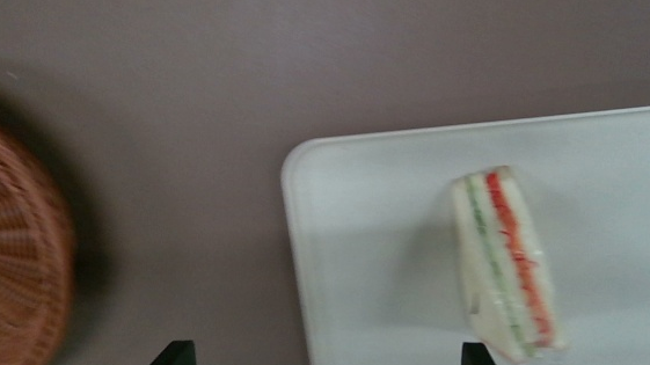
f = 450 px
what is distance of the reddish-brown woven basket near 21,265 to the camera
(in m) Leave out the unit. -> 0.38
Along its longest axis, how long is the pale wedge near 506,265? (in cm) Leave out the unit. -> 14
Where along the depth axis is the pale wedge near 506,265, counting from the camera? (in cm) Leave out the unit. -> 33
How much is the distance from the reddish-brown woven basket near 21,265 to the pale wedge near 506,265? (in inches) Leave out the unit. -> 16
